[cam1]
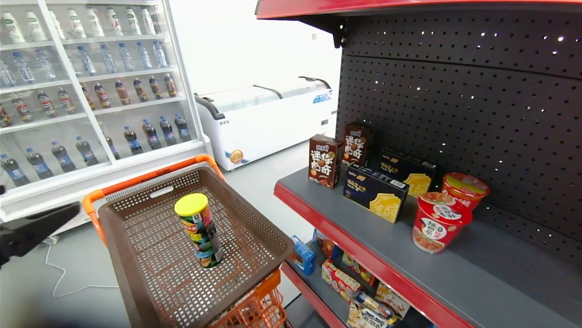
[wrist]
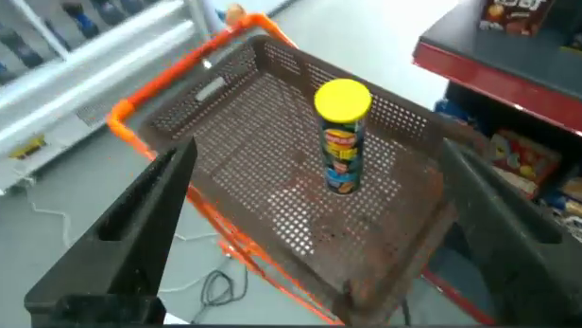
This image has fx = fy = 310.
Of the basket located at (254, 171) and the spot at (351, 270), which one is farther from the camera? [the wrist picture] The basket located at (254, 171)
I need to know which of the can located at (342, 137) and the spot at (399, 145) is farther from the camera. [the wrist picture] The spot at (399, 145)
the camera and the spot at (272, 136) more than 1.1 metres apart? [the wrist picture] No
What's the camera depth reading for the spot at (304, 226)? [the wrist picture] 0.524 metres
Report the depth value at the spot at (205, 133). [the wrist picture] 0.635 metres
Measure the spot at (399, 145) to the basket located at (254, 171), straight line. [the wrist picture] 0.273 metres
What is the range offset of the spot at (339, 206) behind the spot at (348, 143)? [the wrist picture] 0.102 metres
